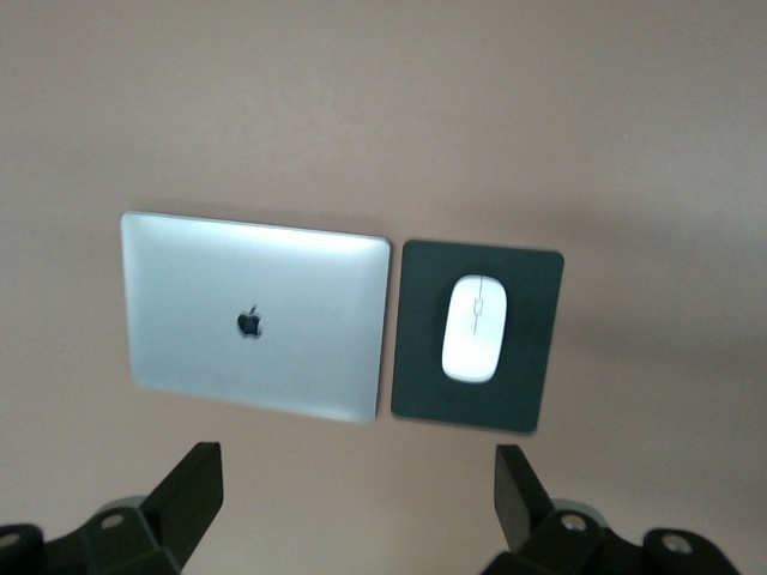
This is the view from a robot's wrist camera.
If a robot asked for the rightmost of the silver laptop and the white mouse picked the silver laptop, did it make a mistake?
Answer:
yes
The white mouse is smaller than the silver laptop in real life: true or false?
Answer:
true
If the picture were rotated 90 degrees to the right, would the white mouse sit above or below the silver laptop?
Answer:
below
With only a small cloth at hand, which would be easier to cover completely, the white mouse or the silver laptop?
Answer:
the white mouse
